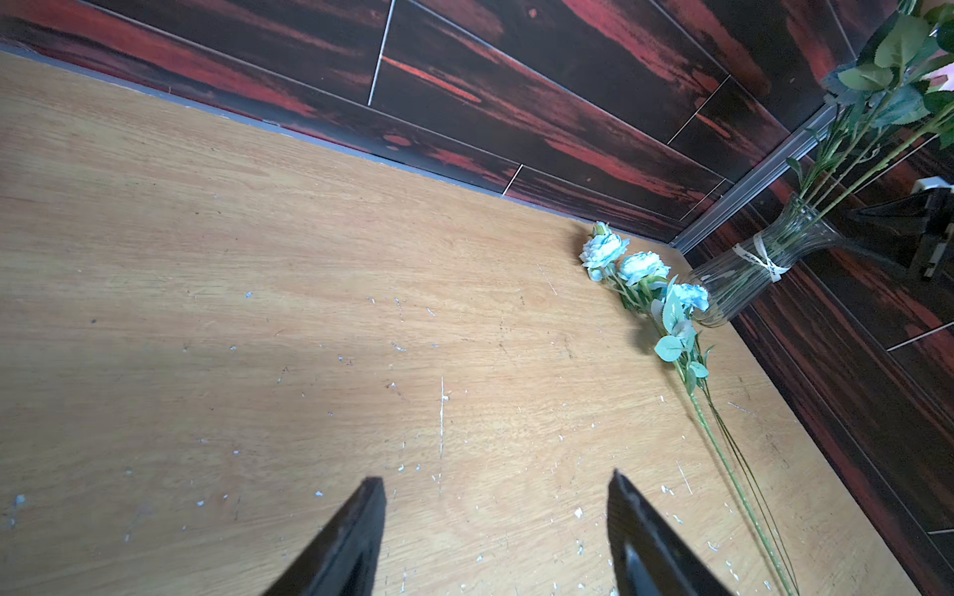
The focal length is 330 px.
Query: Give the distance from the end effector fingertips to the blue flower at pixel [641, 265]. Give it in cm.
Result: Roughly 44.4 cm.
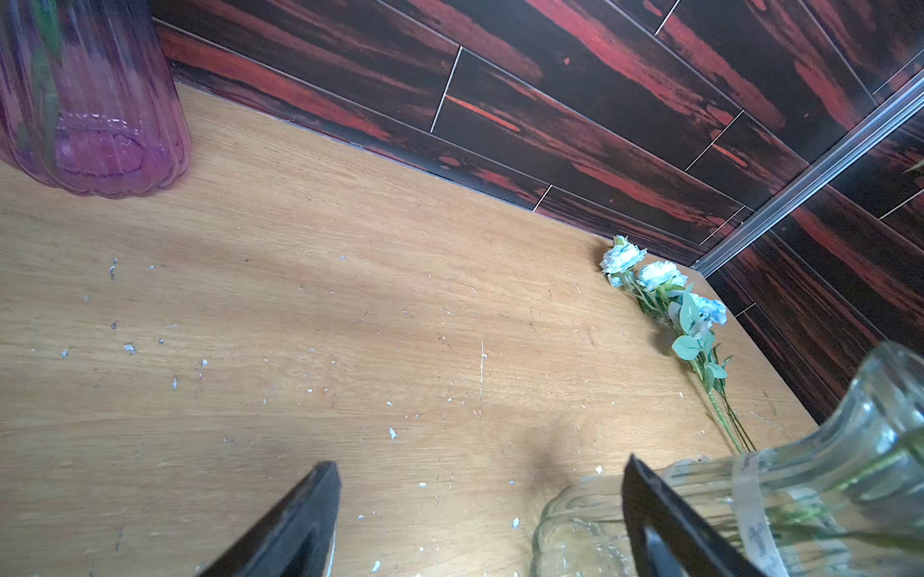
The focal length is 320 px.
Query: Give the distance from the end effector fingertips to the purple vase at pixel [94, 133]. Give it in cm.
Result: Roughly 32.1 cm.
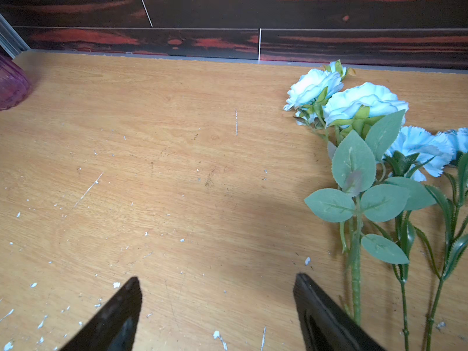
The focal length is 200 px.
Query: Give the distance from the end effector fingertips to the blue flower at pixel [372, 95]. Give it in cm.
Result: Roughly 25.3 cm.
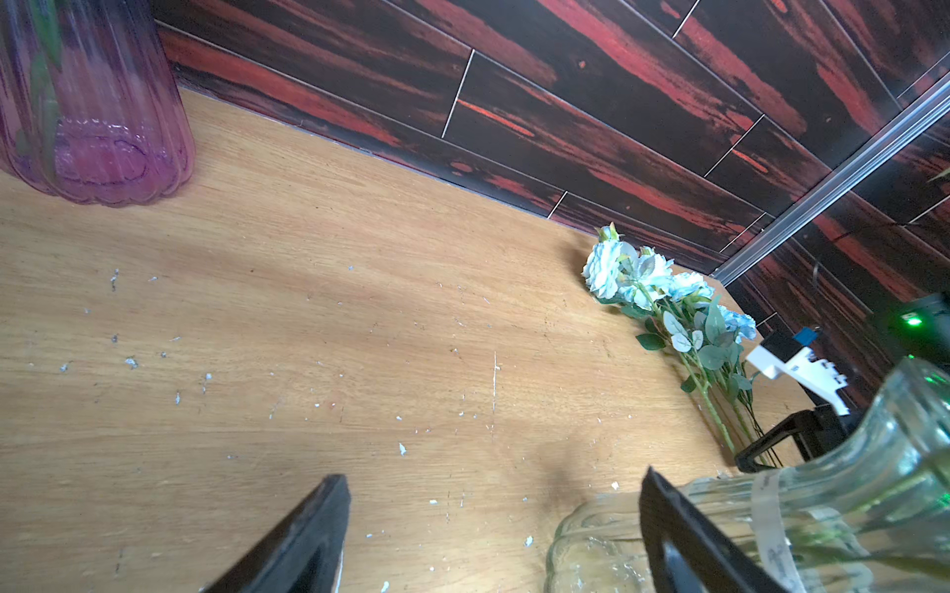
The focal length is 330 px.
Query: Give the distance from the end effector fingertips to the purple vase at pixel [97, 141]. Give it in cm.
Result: Roughly 32.2 cm.
